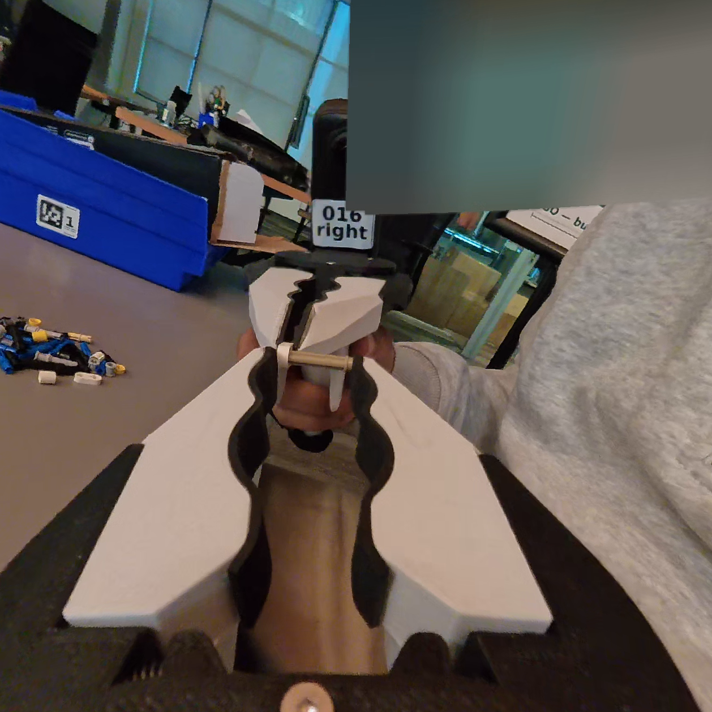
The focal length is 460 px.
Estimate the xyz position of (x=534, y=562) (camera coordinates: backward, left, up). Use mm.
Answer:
(-71, -27, -33)

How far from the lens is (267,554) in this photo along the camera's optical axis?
8.7 cm

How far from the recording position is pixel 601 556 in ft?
0.647

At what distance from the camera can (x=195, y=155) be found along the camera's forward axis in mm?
486

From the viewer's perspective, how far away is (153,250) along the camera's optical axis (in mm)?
465

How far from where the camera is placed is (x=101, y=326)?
1.141 feet

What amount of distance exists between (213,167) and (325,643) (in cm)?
46.4

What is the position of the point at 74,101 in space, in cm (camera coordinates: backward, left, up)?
(-226.7, 140.5, 124.7)

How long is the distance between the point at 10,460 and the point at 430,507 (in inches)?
8.38

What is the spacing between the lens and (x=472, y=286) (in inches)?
182.72

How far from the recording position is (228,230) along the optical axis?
52.3 centimetres

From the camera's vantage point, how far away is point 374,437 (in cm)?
10.1

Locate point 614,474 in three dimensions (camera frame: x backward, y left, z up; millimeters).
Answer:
(-220, -119, -56)

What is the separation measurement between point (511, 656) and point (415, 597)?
0.014 metres

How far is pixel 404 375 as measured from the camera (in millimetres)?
335
